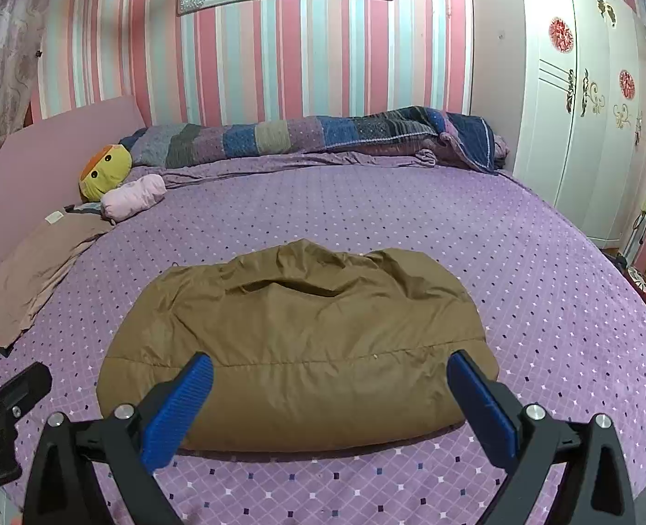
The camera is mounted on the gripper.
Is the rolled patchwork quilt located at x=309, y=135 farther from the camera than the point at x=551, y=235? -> yep
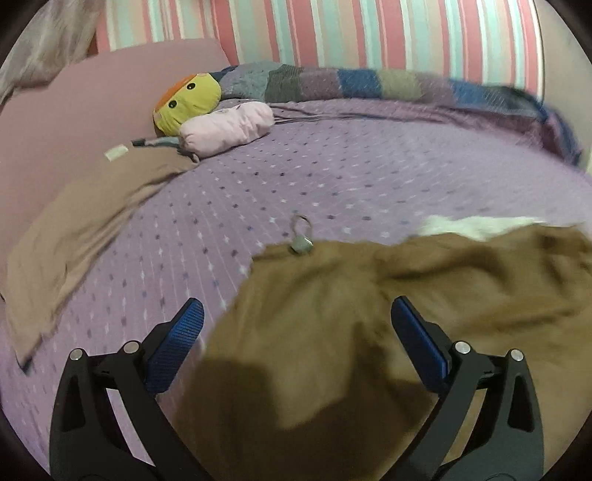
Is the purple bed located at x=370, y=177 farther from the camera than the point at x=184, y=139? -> nope
